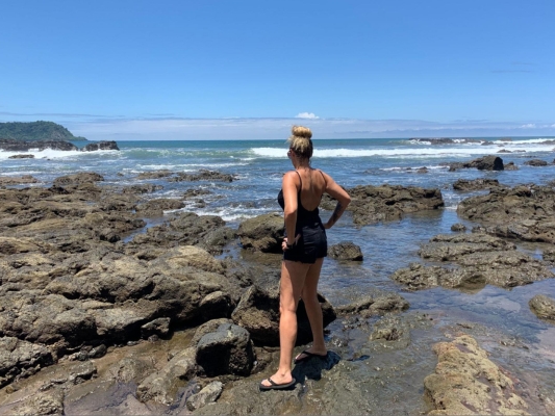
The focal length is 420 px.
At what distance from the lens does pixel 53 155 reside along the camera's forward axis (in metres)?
67.5

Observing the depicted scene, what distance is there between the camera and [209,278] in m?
6.56

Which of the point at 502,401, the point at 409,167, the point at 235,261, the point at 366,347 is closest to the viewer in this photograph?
the point at 502,401

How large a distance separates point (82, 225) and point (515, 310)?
10.9 metres

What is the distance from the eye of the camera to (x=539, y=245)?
1071 cm

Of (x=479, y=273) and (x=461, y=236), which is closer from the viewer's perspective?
(x=479, y=273)

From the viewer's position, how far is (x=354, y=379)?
448 cm

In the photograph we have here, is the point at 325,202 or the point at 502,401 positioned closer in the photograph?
the point at 502,401

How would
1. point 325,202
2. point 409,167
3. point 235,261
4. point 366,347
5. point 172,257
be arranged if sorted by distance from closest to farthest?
point 366,347 → point 172,257 → point 235,261 → point 325,202 → point 409,167

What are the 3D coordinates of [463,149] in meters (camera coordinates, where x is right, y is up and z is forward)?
(33.84, 10.68, 74.66)

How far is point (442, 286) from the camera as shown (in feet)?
25.2

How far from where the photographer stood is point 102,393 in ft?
14.4

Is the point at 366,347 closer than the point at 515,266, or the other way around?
the point at 366,347

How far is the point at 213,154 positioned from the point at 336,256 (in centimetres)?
5652

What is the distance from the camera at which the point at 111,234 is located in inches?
439

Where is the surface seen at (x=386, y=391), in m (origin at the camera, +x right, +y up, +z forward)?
(1.12, -1.89, 4.25)

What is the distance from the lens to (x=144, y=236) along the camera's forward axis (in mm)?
11543

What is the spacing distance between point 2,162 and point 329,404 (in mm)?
59323

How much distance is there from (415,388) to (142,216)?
14000 millimetres

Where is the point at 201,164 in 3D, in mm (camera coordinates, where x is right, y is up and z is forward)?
(-8383, 4781, 46413)

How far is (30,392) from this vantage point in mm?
4443

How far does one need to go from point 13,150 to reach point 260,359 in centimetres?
8930

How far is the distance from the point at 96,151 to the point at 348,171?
57675 mm
